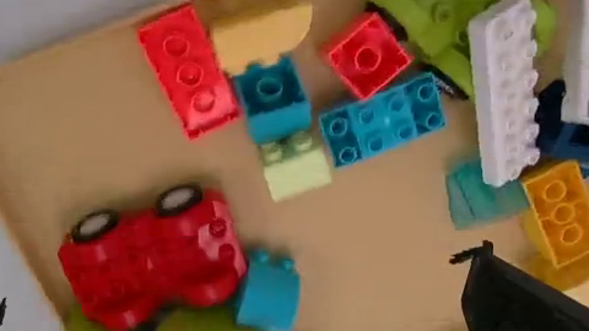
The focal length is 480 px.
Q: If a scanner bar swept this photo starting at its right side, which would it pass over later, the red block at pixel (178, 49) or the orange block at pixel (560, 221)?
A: the red block
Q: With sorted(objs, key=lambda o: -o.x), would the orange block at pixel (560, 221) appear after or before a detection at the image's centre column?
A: before
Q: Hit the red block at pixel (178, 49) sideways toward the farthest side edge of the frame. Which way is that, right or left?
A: right
